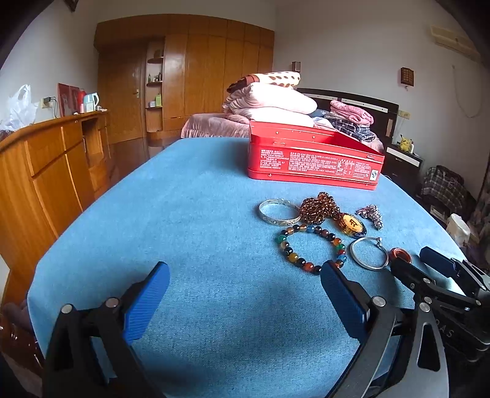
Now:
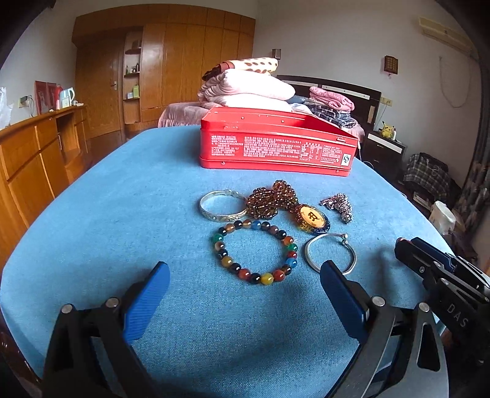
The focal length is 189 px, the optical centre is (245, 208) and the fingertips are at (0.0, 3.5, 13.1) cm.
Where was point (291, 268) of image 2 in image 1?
[343, 262]
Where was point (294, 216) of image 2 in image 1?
[338, 223]
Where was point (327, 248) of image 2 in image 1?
[366, 248]
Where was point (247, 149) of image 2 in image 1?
[292, 163]
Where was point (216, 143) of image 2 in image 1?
[265, 157]
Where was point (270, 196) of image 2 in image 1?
[319, 205]
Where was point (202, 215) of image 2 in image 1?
[262, 220]
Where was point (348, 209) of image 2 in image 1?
[379, 217]
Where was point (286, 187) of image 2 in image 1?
[329, 198]
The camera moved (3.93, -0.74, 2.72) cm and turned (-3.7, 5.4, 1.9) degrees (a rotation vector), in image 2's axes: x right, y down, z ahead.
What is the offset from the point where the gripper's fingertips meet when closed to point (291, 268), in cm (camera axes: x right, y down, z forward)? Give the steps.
In image 1: (343, 262)
Lens distortion: too large to triangulate
Depth by eye ≈ 12.3 cm
Right of the camera ≈ 3.2 cm
Down from the camera ≈ 4.1 cm
Offset = (right, down, depth) − fingertips = (3.2, 4.1, 12.3) − (0.0, 3.5, 13.1) = (3.2, 0.6, -0.8) cm
Between the fingers? maybe
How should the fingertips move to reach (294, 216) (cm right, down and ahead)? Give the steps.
In image 1: (338, 223)
Lens distortion: too large to triangulate
Depth by eye ≈ 17.6 cm
Right of the camera = (x − centre x) × depth / focal length = (294 − 245) × 17.6 / 189 = 4.6 cm
Down from the camera = (y − centre y) × depth / focal length = (216 − 208) × 17.6 / 189 = 0.7 cm
Offset = (right, down, depth) − fingertips = (4.6, 0.7, 17.6) − (0.0, 3.5, 13.1) = (4.6, -2.8, 4.5) cm
Between the fingers? no
